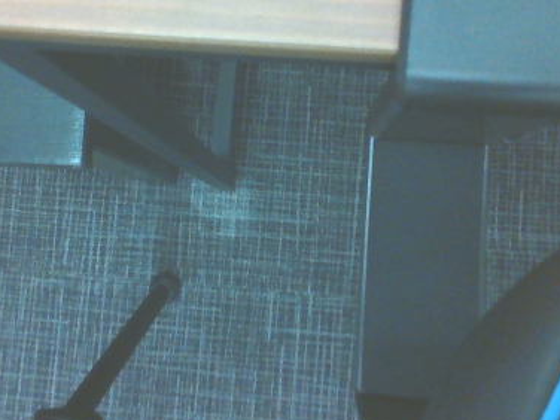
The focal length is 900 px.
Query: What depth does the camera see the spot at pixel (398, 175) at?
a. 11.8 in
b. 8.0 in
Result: a
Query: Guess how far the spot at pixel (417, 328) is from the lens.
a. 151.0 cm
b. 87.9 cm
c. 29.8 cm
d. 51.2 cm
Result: c
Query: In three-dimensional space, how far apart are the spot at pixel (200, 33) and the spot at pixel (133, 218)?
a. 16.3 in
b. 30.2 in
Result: b
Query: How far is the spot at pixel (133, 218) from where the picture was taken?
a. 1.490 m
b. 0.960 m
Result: b
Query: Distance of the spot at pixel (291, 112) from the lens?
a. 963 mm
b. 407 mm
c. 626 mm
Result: a
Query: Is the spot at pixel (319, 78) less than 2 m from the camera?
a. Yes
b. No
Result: a
